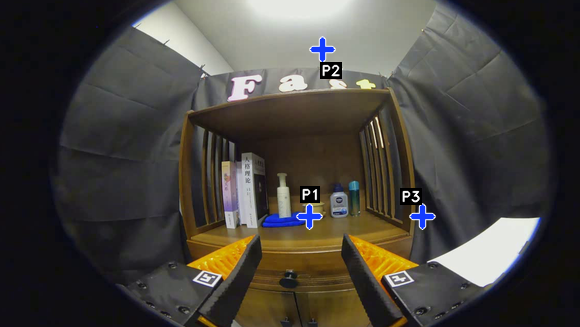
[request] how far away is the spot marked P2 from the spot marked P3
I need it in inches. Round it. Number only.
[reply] 126
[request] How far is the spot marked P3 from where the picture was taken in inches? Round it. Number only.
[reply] 31
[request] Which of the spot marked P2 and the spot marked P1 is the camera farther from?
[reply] spot marked P2
